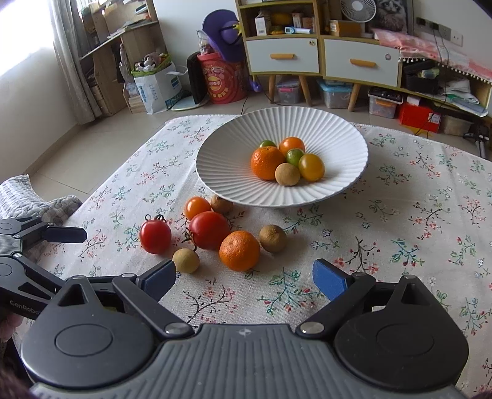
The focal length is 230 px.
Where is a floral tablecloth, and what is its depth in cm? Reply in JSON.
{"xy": [415, 215], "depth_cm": 20.6}
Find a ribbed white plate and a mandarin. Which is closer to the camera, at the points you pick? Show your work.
Ribbed white plate: at (339, 128), depth ≈ 27.7 cm
Mandarin: at (240, 251), depth ≈ 19.0 cm
Comparison: 19.0 < 27.7
Answer: mandarin
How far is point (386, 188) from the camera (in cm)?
24.2
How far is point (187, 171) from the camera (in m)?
0.329
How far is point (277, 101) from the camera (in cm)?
117.6
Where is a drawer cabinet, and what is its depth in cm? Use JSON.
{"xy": [319, 58], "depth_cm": 85.5}
